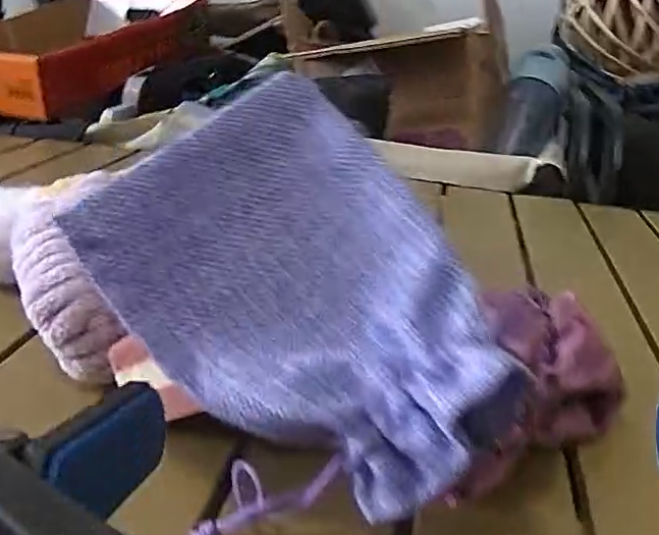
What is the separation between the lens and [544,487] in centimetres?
25.0

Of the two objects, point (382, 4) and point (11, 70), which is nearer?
point (11, 70)

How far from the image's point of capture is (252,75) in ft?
2.829

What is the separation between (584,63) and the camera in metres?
1.028

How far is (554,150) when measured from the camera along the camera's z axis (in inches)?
29.83

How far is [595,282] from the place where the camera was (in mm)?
452

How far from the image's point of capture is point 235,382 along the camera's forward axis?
0.209 meters

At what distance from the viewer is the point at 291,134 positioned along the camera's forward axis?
24.4 cm

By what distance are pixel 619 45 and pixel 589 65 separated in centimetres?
5.9

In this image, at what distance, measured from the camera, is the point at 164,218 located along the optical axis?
0.224m

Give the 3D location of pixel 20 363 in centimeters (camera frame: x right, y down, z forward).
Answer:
(-13.3, 4.2, 30.4)

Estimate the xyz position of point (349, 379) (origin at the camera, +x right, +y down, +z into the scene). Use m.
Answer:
(0.005, 0.031, 0.206)

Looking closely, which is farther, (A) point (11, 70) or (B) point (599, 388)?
(A) point (11, 70)

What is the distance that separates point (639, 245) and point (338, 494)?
0.385 metres

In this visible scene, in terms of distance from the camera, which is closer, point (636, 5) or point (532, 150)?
point (532, 150)

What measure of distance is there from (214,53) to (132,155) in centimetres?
38.3

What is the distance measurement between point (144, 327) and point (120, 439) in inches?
3.93

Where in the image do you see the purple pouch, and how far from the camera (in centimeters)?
[300, 282], 22.8 centimeters
